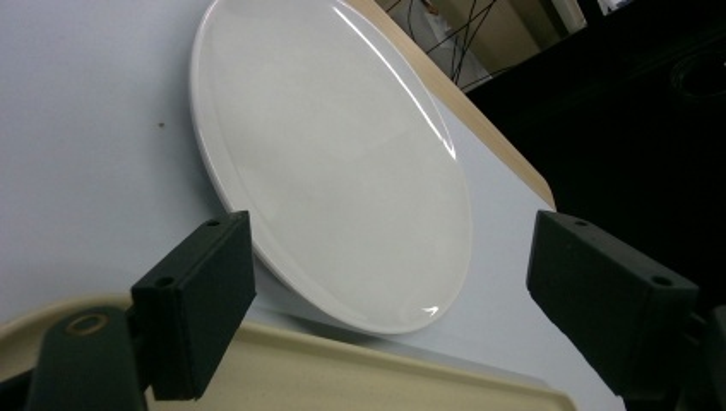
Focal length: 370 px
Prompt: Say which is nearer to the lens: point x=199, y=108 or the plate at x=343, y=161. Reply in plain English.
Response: Between the plate at x=343, y=161 and point x=199, y=108, the nearer to the camera turns out to be point x=199, y=108.

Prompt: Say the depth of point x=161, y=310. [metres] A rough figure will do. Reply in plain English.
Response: From where the picture was taken, point x=161, y=310 is about 0.06 metres away.

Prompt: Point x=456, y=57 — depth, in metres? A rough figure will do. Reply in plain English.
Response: From the lens, point x=456, y=57 is about 1.42 metres away.

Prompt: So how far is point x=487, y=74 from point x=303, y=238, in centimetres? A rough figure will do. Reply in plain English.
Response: The segment joining point x=487, y=74 and point x=303, y=238 has a length of 153 centimetres.

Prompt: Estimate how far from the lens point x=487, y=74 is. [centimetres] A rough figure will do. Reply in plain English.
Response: The z-distance from the camera to point x=487, y=74 is 150 centimetres.

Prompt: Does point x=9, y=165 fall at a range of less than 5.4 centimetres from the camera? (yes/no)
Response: No.

